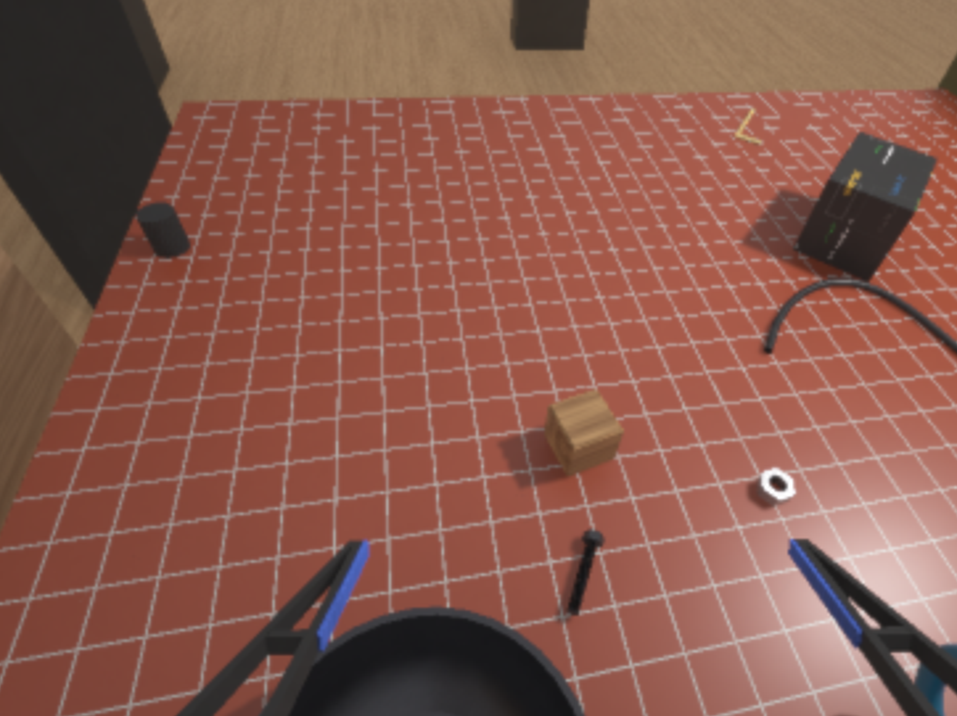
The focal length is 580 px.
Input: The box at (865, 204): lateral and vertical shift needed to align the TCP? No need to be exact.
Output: right 22 cm, up 8 cm
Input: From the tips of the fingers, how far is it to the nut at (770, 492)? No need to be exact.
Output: about 20 cm
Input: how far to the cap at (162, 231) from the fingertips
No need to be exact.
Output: about 37 cm
